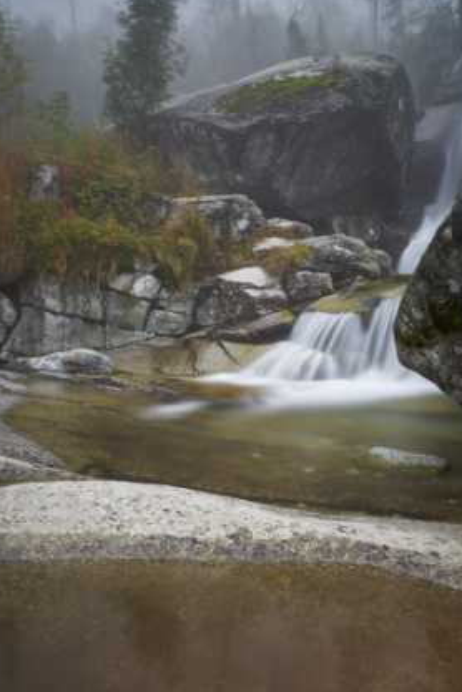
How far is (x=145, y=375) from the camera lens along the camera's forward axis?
10.5 metres

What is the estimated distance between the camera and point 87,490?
3330 millimetres

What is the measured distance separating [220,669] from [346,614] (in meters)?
0.65

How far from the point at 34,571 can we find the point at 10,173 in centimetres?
1336

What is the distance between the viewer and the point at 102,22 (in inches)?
2255

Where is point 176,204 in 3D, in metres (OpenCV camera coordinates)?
(-1.49, -3.85, 15.06)

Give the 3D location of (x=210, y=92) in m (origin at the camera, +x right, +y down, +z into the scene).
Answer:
(-0.78, -9.50, 20.82)

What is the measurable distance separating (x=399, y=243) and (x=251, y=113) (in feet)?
22.3

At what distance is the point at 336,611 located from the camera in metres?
2.29

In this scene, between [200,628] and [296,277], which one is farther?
[296,277]

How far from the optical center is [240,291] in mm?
13162

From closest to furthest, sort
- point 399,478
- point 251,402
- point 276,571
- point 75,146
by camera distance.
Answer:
point 276,571 < point 399,478 < point 251,402 < point 75,146

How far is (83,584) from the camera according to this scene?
2.46 metres

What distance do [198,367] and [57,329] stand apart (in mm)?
3503

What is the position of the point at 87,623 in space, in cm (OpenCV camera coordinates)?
(-60, 116, 217)

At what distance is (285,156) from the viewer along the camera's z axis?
17.8 meters

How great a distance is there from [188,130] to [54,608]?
18.8 meters

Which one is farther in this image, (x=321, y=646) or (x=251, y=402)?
(x=251, y=402)

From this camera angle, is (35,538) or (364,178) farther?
(364,178)

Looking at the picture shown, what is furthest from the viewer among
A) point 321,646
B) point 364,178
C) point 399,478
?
point 364,178

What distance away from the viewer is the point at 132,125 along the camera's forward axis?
20.1m

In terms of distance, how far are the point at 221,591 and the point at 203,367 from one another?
9477 mm

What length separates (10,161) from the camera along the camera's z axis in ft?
46.1
